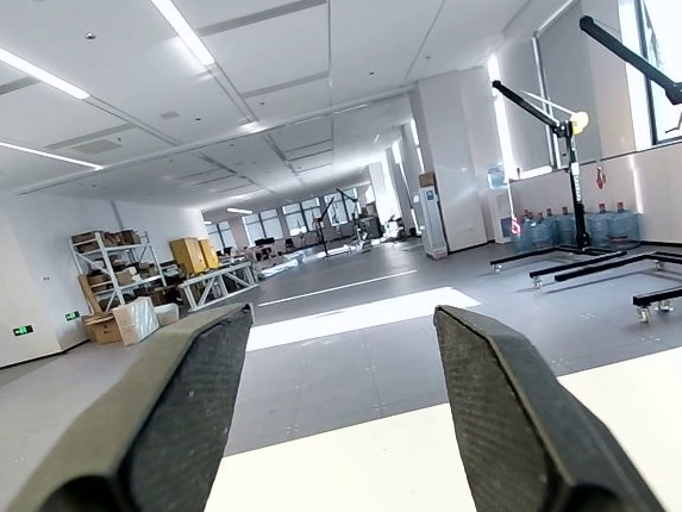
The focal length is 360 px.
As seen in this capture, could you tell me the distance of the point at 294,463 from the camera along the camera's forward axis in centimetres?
42.5

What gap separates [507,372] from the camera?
6.2cm

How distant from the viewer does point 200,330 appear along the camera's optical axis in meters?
0.074

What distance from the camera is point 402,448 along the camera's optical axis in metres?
0.406

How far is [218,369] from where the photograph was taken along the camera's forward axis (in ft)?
0.260

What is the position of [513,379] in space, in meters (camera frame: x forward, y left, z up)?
(0.060, -0.030, -0.021)

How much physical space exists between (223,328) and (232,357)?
0.010 metres

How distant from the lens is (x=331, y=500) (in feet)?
1.150

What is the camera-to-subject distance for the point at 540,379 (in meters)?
0.060

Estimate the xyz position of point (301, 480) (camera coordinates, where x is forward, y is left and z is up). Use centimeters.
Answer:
(39.1, 4.4, -25.3)

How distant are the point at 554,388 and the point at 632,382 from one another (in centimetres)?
49.1

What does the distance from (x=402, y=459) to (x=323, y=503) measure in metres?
0.098

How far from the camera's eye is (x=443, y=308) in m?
0.095

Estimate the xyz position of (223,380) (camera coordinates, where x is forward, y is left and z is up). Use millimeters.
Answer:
(82, 27, -29)

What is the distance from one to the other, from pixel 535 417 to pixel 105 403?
6.7cm

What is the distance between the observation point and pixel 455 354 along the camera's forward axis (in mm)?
85

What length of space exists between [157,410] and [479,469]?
6.3 centimetres
